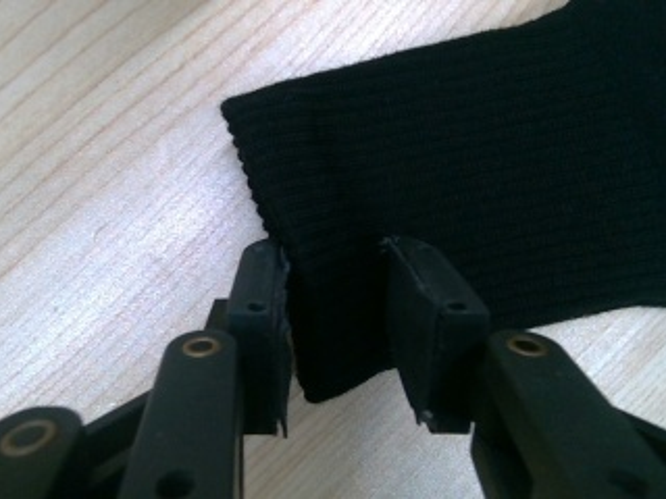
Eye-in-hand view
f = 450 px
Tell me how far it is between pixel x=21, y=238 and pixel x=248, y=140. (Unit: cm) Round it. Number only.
7
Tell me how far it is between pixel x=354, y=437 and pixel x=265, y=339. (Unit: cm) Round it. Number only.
6
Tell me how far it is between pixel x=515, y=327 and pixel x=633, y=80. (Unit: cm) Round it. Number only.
8
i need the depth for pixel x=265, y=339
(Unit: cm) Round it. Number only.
7
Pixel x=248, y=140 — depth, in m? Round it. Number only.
0.09
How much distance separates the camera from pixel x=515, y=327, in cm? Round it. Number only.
10
